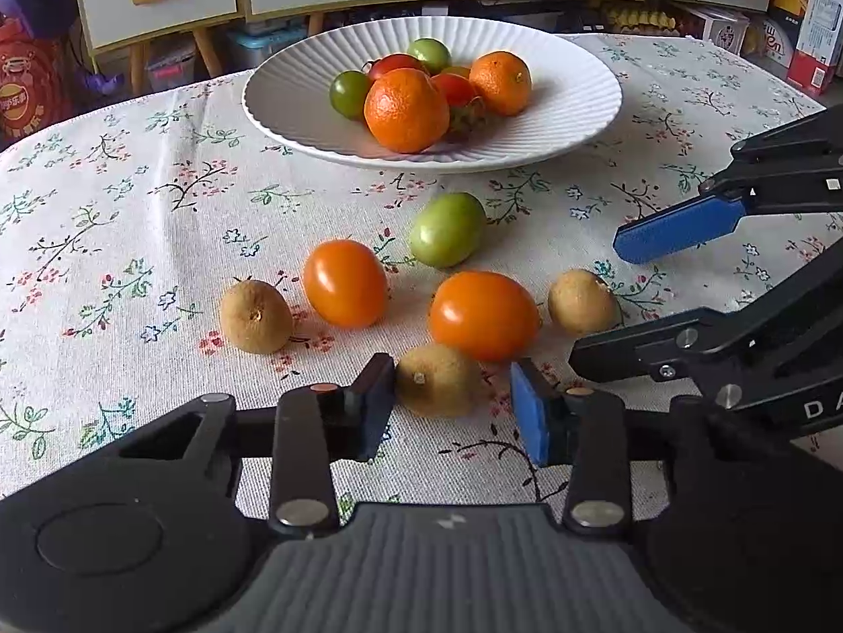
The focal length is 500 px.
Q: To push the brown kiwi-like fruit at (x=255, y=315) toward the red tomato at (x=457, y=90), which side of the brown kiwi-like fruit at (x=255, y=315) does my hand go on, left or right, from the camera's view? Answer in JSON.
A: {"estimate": "left"}
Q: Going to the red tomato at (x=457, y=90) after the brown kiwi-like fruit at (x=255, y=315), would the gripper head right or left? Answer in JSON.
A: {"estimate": "right"}
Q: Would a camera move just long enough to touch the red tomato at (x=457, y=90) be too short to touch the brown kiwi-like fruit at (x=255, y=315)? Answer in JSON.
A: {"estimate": "no"}
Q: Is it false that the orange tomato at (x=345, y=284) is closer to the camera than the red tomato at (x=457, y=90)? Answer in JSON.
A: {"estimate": "no"}
